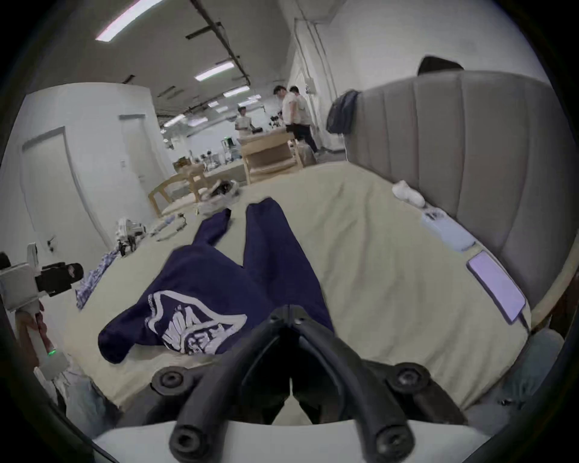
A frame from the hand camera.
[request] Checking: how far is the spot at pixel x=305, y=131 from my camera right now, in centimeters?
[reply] About 312.3cm.
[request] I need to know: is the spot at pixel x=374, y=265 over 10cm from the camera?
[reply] Yes.
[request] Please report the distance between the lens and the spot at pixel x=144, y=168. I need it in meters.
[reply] About 2.319m.
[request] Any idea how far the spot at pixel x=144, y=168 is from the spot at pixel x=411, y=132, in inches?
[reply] About 148.1in.
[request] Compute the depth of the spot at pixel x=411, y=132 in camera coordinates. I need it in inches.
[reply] About 14.2in.
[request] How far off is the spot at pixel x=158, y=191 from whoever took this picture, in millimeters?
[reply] About 1360mm.
